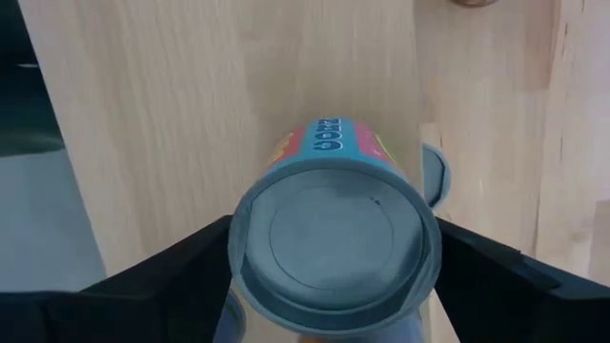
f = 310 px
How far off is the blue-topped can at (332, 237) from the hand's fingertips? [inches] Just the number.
0.6
